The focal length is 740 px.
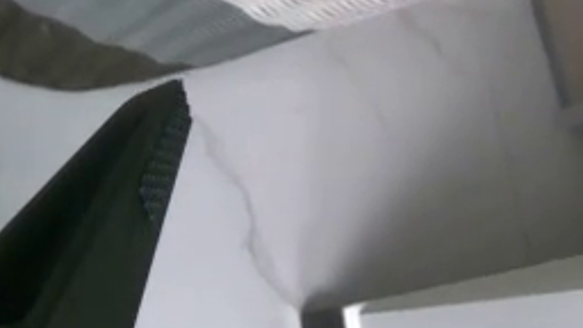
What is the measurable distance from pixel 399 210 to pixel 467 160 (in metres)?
0.155

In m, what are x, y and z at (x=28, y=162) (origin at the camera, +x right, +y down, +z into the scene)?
(-0.256, -0.003, 0.778)

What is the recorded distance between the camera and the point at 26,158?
777 millimetres

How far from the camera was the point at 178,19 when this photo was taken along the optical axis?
598mm

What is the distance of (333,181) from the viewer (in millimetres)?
960

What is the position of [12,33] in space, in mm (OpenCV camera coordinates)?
(-238, -115, 674)

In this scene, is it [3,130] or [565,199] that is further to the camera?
[565,199]

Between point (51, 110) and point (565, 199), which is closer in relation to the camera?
point (51, 110)

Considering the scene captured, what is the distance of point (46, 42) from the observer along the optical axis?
675mm

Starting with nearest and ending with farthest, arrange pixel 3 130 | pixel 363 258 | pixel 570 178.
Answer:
pixel 3 130
pixel 363 258
pixel 570 178

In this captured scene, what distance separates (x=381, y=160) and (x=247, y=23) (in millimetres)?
456

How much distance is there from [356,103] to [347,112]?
2.1 cm

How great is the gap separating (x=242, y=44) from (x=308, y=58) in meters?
0.352

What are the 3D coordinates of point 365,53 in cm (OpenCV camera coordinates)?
(10.2, -15.4, 102.0)

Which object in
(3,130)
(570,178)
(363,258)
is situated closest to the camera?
(3,130)

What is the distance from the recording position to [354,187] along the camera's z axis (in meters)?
0.975

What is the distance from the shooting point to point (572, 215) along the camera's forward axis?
118.9cm

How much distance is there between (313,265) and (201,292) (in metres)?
0.146

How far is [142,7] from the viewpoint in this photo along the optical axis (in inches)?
23.24

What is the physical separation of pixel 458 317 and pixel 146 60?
14.59 inches

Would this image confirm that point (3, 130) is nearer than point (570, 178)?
Yes

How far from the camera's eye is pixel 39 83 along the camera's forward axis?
774 mm

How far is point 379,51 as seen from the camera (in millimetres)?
1033
